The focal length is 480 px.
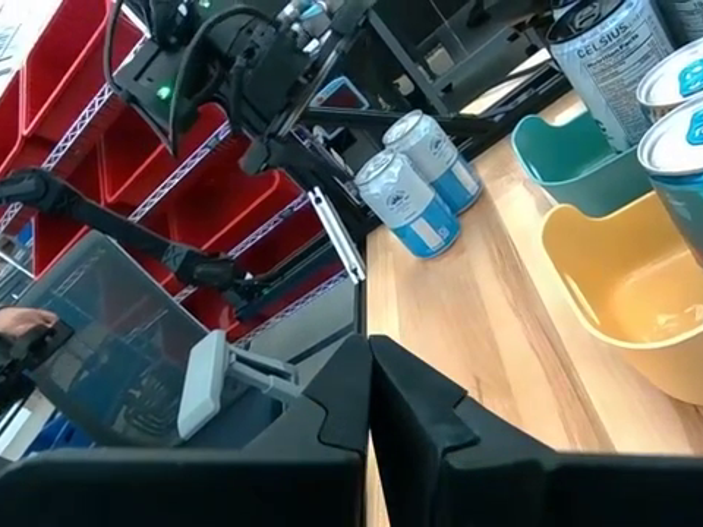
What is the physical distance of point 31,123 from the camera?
5.206ft

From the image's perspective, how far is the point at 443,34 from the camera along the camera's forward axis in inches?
118.57

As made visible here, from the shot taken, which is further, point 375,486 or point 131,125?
point 131,125

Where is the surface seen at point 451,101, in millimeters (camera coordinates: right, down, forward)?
(619, -1007, 3004)

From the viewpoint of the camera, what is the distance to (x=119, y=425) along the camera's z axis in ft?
4.150

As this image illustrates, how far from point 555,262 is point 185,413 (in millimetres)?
762

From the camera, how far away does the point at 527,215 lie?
0.487 m

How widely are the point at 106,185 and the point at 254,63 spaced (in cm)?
151.9

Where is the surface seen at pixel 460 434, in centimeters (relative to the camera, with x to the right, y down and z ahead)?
(1.4, 2.2, 6.3)

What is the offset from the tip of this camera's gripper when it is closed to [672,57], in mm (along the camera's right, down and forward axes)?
(164, -127, 149)

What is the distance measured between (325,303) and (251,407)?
1122 mm

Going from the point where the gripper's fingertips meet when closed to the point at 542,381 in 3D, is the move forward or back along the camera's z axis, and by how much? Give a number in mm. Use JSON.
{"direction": "forward", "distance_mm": 234}

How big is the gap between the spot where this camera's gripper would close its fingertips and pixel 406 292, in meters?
0.436

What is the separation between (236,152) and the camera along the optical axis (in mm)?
1706

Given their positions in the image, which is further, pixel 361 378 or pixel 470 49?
pixel 470 49

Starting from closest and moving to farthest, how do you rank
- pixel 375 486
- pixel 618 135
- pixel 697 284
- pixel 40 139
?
pixel 697 284
pixel 618 135
pixel 375 486
pixel 40 139

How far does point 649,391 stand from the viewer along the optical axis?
29.0 cm

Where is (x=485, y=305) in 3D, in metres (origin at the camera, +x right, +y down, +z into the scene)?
(0.120, 0.038, 0.438)

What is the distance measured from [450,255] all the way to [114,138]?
5.489 ft

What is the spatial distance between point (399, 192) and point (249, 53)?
197 mm

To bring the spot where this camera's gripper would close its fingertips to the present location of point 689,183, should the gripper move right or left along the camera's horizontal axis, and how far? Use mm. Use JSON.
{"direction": "right", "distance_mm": 136}

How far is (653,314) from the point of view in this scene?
319mm

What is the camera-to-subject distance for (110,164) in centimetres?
174.0

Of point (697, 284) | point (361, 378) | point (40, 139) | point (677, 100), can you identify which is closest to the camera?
point (361, 378)

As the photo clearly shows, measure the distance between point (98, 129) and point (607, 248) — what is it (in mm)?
1789

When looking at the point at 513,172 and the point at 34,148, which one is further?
the point at 34,148

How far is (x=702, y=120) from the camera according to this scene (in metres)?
0.214
